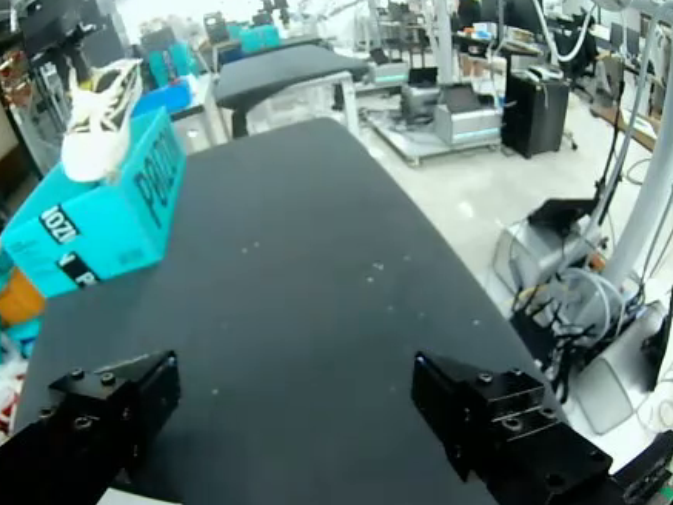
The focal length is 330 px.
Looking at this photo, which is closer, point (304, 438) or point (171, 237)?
point (304, 438)

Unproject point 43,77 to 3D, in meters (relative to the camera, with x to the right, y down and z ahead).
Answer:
(-3.041, -1.890, 2.007)

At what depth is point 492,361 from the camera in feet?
0.98

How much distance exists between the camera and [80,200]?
1.156 feet

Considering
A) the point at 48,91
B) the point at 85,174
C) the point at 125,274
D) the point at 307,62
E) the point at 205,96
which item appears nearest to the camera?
the point at 85,174

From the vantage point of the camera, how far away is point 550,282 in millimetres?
902

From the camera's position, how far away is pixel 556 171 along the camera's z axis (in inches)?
70.39

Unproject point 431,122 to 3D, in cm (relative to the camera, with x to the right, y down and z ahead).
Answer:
(72.4, -94.3, 219.8)

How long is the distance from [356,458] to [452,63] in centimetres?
233.1

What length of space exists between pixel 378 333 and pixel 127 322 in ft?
1.11

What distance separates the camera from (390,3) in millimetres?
2935

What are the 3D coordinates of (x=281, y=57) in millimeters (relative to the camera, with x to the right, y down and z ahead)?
(-311, -1206, 1737)

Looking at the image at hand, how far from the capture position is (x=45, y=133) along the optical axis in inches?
93.41

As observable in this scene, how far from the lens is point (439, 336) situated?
32.8cm

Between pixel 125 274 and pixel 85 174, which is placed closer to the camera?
pixel 85 174

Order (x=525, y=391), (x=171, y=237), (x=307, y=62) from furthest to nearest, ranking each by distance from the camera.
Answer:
(x=307, y=62)
(x=171, y=237)
(x=525, y=391)

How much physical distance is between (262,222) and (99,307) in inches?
11.92

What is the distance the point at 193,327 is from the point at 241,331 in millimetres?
67

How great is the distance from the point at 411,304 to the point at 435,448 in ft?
0.54

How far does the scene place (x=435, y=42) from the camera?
1837 millimetres

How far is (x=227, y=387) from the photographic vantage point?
310 mm

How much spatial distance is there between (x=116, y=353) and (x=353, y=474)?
332 millimetres

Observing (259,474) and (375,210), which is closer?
(259,474)
